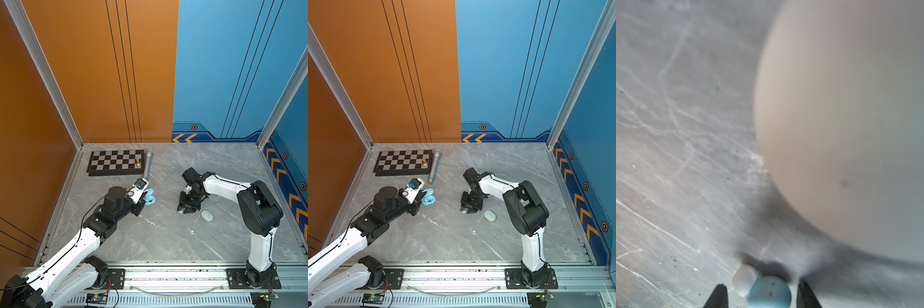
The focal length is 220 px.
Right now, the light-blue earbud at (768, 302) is 0.3 inches from the gripper tips.
